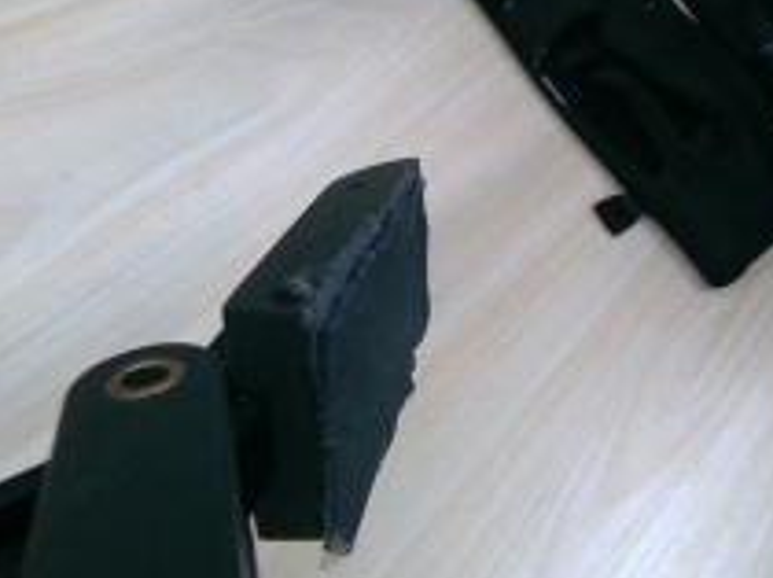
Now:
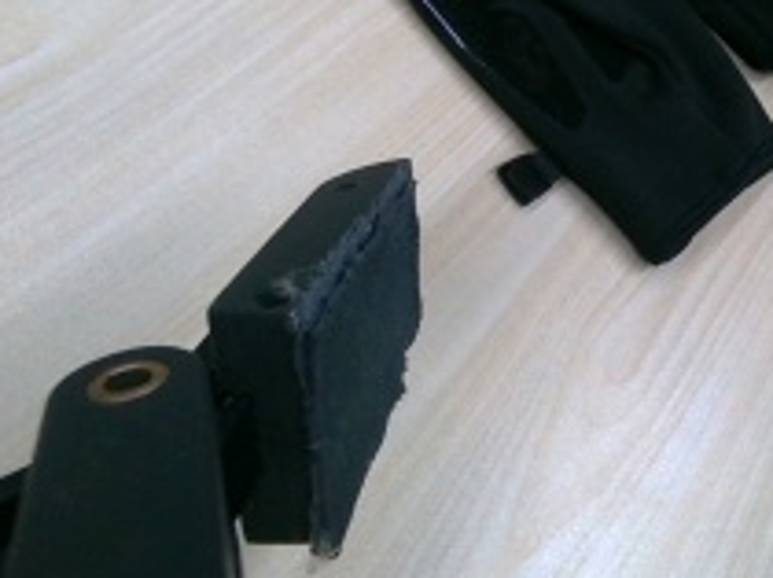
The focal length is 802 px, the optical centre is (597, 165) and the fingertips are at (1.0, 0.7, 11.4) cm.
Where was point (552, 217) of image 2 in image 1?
[637, 246]
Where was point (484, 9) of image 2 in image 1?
[584, 79]
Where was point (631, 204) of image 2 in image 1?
[698, 237]
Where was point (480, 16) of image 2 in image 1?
[581, 84]
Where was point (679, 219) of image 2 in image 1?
[737, 251]
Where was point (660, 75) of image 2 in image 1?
[723, 133]
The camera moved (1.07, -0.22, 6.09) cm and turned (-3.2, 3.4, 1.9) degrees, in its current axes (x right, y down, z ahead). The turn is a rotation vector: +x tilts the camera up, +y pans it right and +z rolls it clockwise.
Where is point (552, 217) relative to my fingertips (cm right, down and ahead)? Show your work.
Same point in image 1: (637, 246)
Lens distortion: small
Without the rotation = (637, 246) rotated by (3.2, -3.4, -1.9) degrees = (591, 200)
Parallax in x = 591 − 552 = 39 px
Pixels from centre = 591 − 597 = -6 px
Depth = (focal length × move right − pixels from centre × move ahead) ÷ parallax = (802 × 1.07 − (-6) × 6.09) ÷ 39 = (858.14 − (-36.54)) ÷ 39 = 894.68 ÷ 39 = 22.9 cm
Right of the camera = (x − centre x) × depth ÷ focal length = (552 − 597) × 22.9 ÷ 802 = -1.3 cm
Down from the camera = (y − centre y) × depth ÷ focal length = (217 − 165) × 22.9 ÷ 802 = 1.5 cm
From the fingertips = (right, down, depth) − fingertips = (-1.3, 1.5, 22.9) − (1.0, 0.7, 11.4) = (-2.3, 0.8, 11.5) cm
If I closed now, would that point be between the fingertips? no
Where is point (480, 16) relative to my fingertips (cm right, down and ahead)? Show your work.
Same point in image 1: (581, 84)
Lens distortion: small
Without the rotation = (581, 84) rotated by (3.2, -3.4, -1.9) degrees = (530, 39)
Parallax in x = 530 − 480 = 50 px
Pixels from centre = 530 − 597 = -67 px
Depth = (focal length × move right − pixels from centre × move ahead) ÷ parallax = (802 × 1.07 − (-67) × 6.09) ÷ 50 = (858.14 − (-408.03)) ÷ 50 = 1266.17 ÷ 50 = 25.3 cm
Right of the camera = (x − centre x) × depth ÷ focal length = (480 − 597) × 25.3 ÷ 802 = -3.7 cm
Down from the camera = (y − centre y) × depth ÷ focal length = (16 − 165) × 25.3 ÷ 802 = -4.7 cm
From the fingertips = (right, down, depth) − fingertips = (-3.7, -4.7, 25.3) − (1.0, 0.7, 11.4) = (-4.7, -5.4, 13.9) cm
If I closed now, would that point be between the fingertips? no
